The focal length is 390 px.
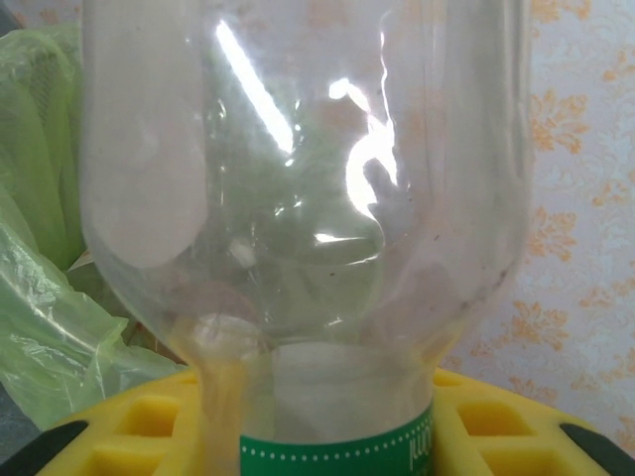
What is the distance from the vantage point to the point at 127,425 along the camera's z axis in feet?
0.215

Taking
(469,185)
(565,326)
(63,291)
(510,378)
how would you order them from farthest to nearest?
(510,378) → (565,326) → (469,185) → (63,291)

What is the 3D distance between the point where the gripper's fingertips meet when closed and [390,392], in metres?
0.039

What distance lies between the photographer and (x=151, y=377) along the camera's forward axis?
0.538 ft

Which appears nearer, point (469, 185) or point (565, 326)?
point (469, 185)

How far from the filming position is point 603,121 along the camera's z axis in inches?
11.09

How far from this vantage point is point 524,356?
38.7 cm

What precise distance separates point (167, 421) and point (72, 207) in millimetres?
311

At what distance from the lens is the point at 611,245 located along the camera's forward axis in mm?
309

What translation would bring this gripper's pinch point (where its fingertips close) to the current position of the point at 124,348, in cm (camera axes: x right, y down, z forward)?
(-8.3, 1.2, 6.8)

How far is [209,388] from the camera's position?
0.069 meters

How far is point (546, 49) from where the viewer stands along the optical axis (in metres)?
0.283

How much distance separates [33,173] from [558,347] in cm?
45.2

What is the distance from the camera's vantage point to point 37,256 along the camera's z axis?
0.157 m

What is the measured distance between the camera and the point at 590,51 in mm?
270

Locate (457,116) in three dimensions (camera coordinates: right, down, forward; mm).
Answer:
(69, -60, 197)

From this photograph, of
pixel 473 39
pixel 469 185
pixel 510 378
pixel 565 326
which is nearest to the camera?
pixel 473 39

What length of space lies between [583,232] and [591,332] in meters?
0.097

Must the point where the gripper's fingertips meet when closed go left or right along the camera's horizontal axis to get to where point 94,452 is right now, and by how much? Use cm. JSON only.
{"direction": "left", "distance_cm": 3.4}

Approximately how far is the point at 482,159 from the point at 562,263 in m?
0.186

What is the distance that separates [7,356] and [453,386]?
0.771 ft

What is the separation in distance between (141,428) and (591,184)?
34.4cm

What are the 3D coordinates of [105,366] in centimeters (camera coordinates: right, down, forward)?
(-8.9, 5.5, 15.9)

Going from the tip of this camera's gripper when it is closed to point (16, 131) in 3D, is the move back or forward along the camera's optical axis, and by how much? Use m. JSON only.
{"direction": "forward", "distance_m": 0.121}

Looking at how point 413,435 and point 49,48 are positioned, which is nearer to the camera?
point 413,435

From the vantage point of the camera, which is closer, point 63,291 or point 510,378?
point 63,291

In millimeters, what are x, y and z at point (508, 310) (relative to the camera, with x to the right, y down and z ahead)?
(183, 74, 377)
